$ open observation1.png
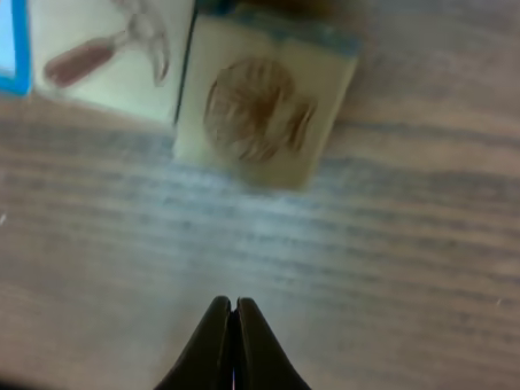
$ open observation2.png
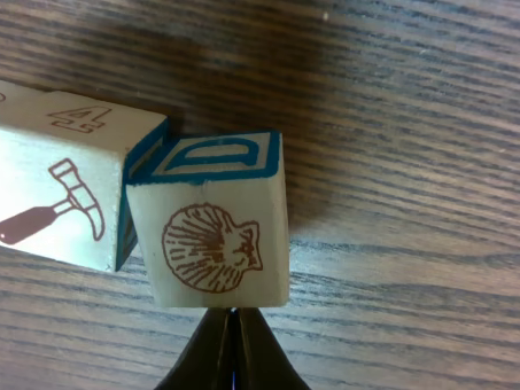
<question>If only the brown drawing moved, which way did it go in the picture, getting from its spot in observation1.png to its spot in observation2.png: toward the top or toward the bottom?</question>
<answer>toward the bottom</answer>
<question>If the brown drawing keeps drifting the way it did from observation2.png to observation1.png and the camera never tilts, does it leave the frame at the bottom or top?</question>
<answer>top</answer>
